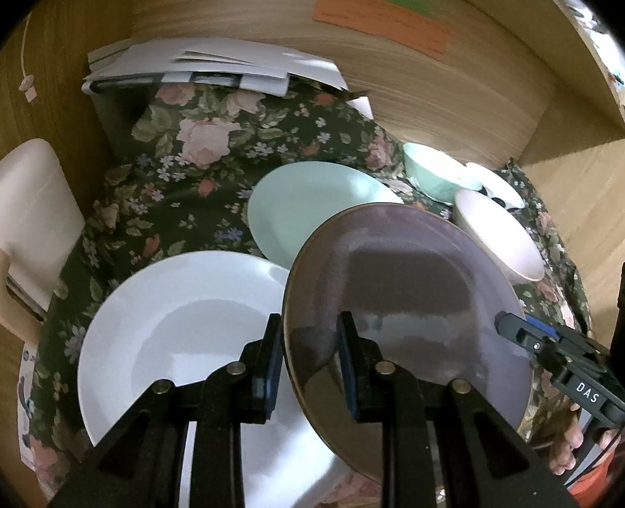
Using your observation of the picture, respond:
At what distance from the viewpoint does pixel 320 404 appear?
0.306ft

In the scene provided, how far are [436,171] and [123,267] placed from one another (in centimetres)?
47.9

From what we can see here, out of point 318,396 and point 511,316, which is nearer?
point 318,396

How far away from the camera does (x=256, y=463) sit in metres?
0.11

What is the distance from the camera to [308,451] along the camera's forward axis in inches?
4.87

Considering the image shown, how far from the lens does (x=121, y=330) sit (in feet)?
0.44

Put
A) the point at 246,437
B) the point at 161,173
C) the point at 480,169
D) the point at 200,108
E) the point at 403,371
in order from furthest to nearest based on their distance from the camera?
1. the point at 480,169
2. the point at 161,173
3. the point at 200,108
4. the point at 246,437
5. the point at 403,371

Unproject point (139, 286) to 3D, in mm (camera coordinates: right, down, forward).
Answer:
(-129, 24, 154)

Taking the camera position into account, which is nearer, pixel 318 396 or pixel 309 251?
pixel 318 396

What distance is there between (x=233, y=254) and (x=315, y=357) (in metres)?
0.11

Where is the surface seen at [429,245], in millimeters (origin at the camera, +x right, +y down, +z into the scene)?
(94, -7, 187)

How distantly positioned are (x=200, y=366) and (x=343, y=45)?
0.40 metres

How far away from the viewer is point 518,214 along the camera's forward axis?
0.42 meters

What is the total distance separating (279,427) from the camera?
0.431ft

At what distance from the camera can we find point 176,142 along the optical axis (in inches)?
7.88

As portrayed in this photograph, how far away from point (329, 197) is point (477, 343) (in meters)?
0.22

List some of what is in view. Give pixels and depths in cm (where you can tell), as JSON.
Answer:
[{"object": "mint plate", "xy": [308, 209], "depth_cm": 26.9}, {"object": "large white plate", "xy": [181, 320], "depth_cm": 16.3}, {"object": "cream mug", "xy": [25, 221]}]

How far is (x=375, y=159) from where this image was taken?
328 mm
